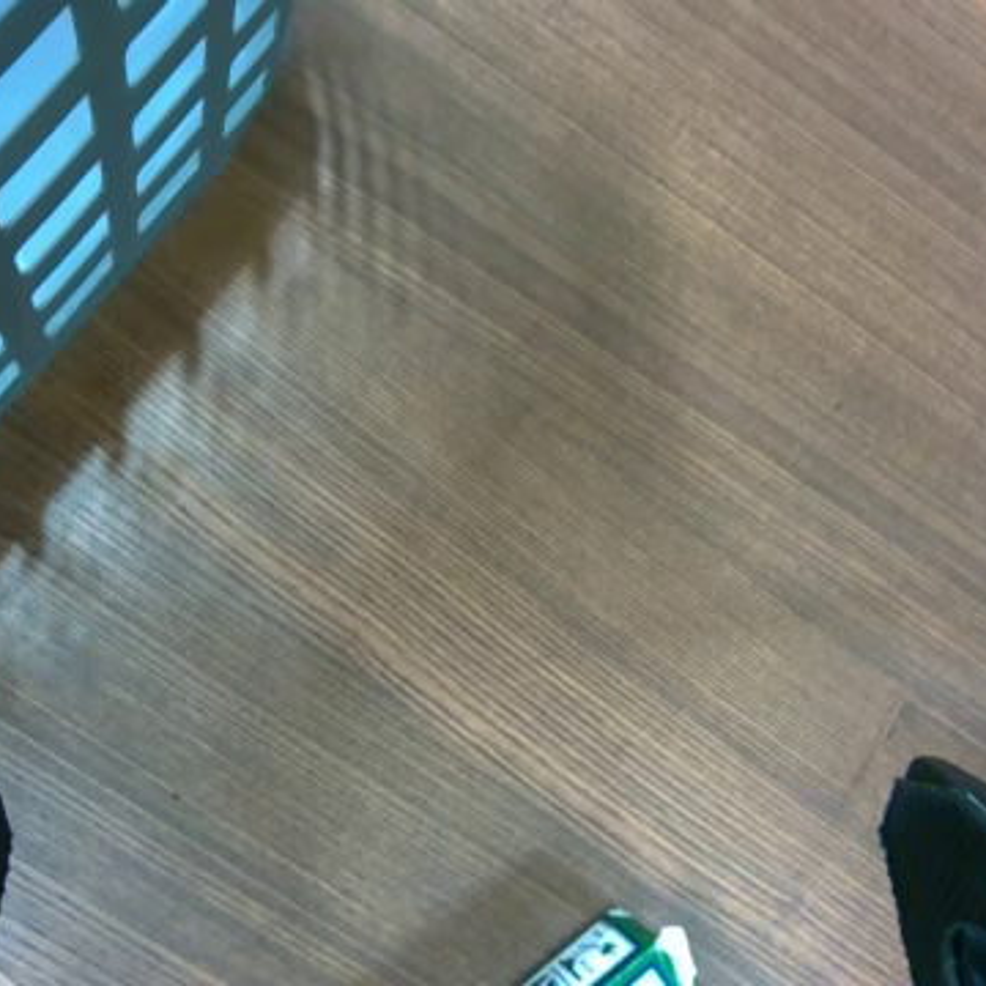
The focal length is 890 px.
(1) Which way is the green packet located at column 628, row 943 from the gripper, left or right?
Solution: It's right for the green packet located at column 628, row 943.
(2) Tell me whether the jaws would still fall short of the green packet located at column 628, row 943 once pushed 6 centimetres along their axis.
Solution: Yes.
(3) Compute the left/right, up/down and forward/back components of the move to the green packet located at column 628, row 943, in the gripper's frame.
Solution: Move the gripper 5.0 centimetres to the right, 14.7 centimetres down and 9.5 centimetres forward.
